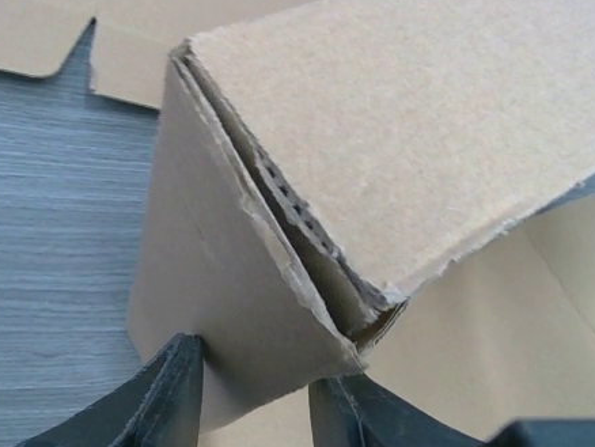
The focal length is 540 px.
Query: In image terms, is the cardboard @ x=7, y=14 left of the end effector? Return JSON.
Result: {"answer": true}
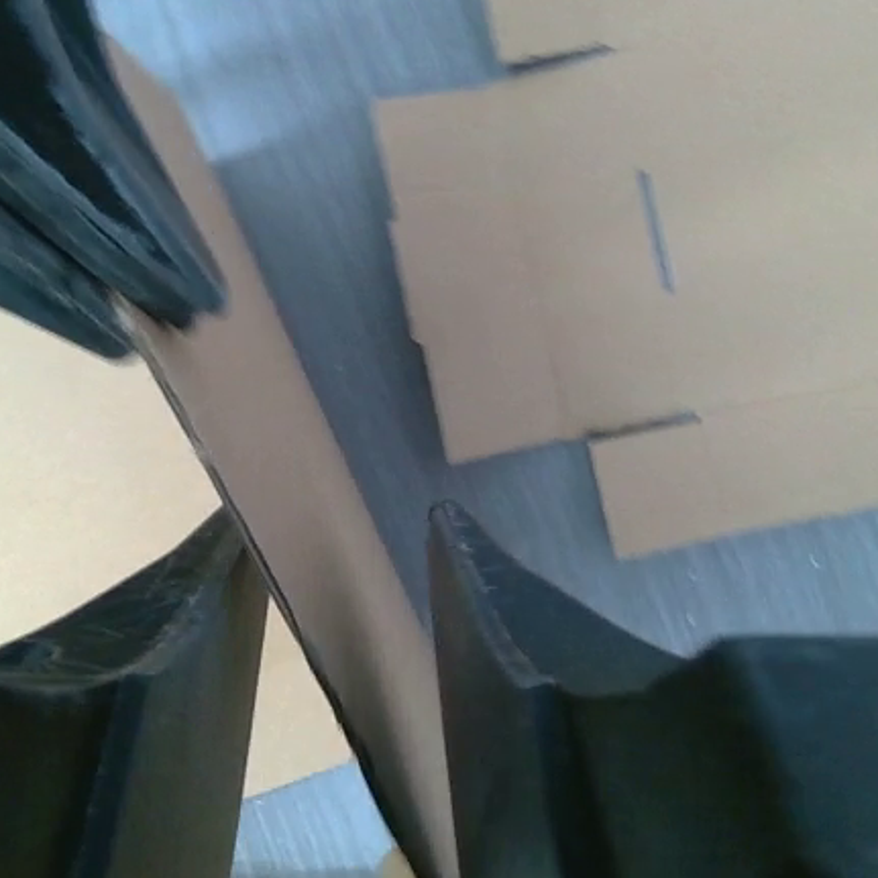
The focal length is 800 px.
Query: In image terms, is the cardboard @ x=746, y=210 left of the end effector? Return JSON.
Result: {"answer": false}
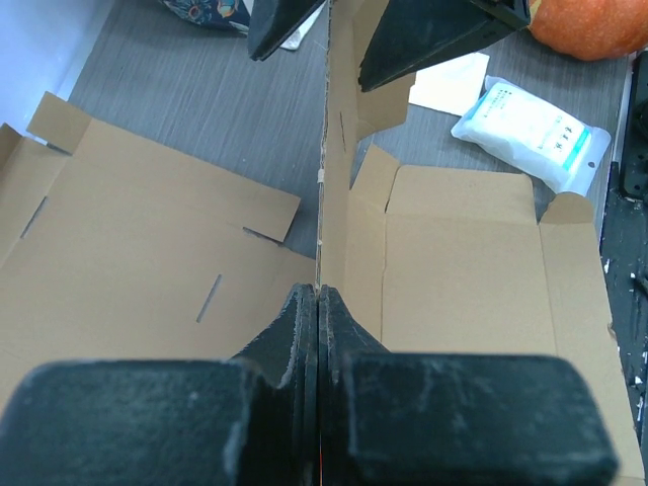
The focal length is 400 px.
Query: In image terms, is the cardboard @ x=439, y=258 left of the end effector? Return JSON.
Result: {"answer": false}
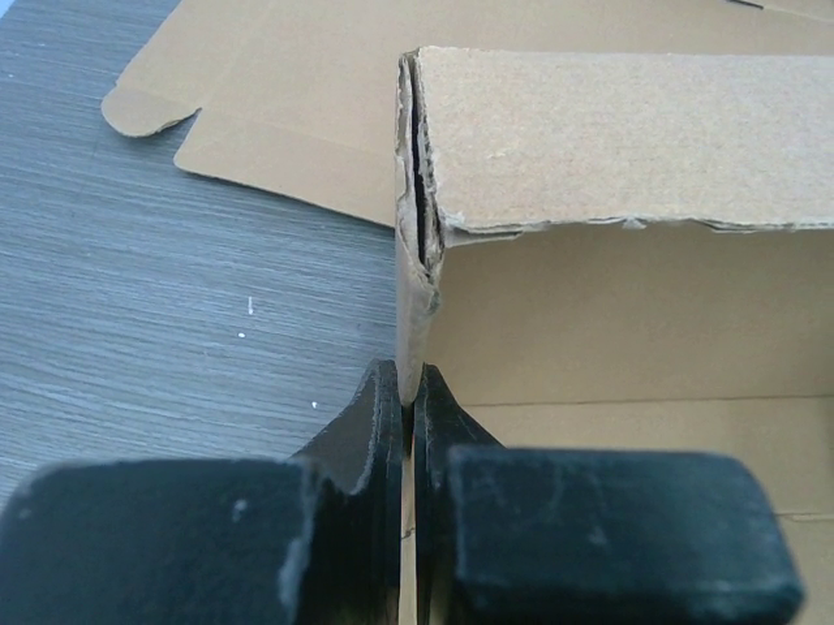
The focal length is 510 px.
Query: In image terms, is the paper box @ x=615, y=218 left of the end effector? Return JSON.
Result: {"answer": false}
